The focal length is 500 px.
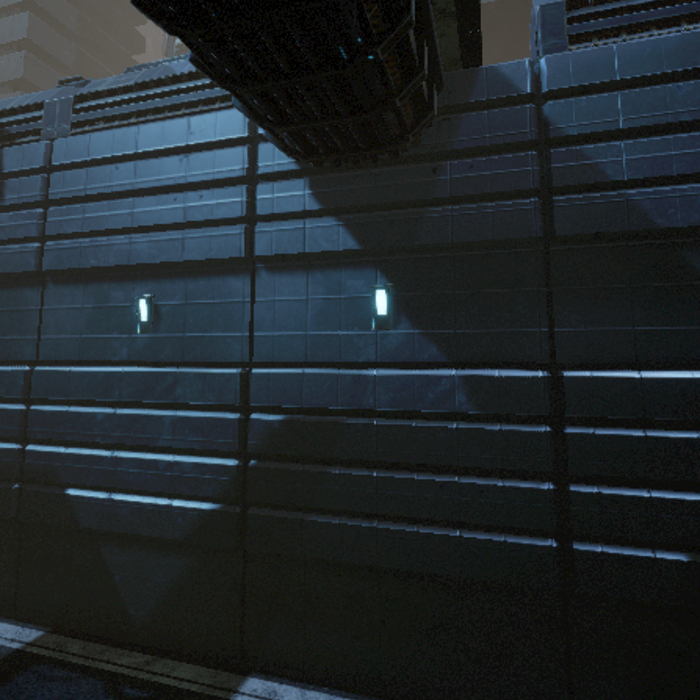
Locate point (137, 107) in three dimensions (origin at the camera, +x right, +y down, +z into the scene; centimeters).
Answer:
(-553, -630, 1213)

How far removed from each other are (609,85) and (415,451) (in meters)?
7.62

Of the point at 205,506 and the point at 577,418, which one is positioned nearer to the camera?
the point at 577,418

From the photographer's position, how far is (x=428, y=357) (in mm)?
9814

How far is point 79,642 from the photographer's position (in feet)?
37.5

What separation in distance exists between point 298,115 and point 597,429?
288 inches

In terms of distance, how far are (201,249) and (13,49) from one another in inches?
1405

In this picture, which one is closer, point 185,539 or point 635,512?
point 635,512

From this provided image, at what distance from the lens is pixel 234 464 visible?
1063 centimetres

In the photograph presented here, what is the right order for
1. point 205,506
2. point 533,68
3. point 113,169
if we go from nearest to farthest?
point 533,68 → point 205,506 → point 113,169

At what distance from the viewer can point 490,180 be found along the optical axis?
369 inches

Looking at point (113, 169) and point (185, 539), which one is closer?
point (185, 539)

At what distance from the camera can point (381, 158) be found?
393 inches

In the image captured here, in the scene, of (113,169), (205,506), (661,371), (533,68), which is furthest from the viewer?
(113,169)

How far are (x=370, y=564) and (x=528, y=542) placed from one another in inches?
112

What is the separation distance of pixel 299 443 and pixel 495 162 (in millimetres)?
6690

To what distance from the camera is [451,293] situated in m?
9.72

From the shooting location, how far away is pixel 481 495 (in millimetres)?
9286

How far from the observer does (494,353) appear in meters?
9.48

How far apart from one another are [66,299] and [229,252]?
480 cm

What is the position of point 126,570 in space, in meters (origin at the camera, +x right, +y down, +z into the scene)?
(-4.98, 4.80, 11.48)

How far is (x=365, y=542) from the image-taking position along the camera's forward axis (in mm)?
9820

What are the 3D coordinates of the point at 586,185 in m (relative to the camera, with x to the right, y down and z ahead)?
(4.25, -3.00, 8.94)
